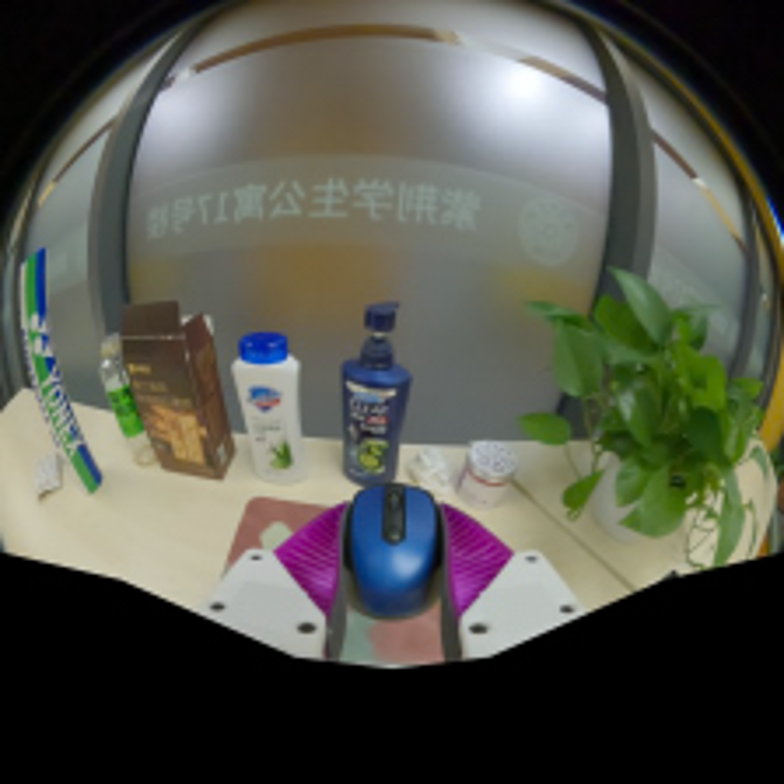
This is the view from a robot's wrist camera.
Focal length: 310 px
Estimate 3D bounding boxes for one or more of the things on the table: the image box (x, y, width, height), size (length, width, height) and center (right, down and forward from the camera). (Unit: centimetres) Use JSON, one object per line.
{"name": "small white jar", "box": [458, 441, 60, 67], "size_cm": [6.6, 6.1, 7.2], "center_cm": [12.5, 11.9, 39.1]}

